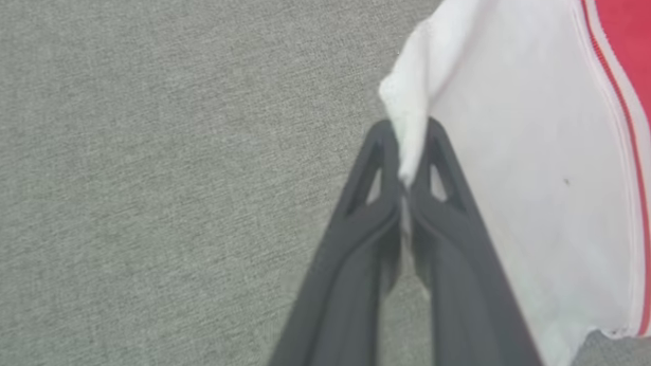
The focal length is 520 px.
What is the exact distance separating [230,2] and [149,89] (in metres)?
0.060

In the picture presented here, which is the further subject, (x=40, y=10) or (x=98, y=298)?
(x=40, y=10)

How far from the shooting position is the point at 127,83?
263 mm

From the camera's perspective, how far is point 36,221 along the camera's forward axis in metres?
0.247

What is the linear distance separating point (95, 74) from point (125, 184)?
0.207ft

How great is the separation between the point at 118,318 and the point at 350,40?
15.3 cm

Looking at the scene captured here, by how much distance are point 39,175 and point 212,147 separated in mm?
75

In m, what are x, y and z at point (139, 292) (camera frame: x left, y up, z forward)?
(0.071, -0.042, 0.229)

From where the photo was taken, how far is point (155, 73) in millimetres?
262

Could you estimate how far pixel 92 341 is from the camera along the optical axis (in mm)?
226

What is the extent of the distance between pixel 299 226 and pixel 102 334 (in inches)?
3.26

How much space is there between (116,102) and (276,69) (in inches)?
2.94

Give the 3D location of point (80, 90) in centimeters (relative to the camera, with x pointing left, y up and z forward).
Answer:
(11.5, 4.5, 26.6)

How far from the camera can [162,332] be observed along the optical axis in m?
0.223

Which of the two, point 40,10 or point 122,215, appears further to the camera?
point 40,10

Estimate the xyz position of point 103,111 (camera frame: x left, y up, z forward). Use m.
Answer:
(0.101, 0.034, 0.259)

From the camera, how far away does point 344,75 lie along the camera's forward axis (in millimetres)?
245

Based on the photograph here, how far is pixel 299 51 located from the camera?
0.835ft

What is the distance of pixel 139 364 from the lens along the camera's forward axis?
221mm

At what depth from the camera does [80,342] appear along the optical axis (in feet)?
0.745
